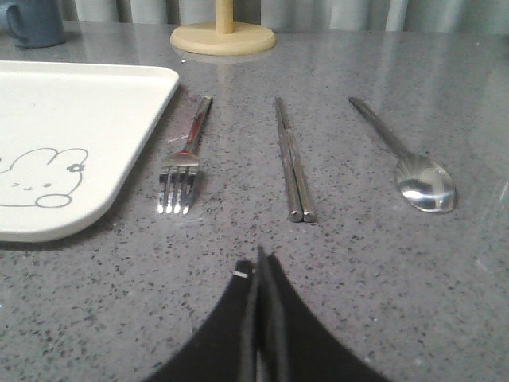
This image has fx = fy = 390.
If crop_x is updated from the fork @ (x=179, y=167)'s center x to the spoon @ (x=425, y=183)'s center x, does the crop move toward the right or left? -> right
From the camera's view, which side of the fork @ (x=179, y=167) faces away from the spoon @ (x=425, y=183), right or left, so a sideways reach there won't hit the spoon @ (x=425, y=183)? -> left
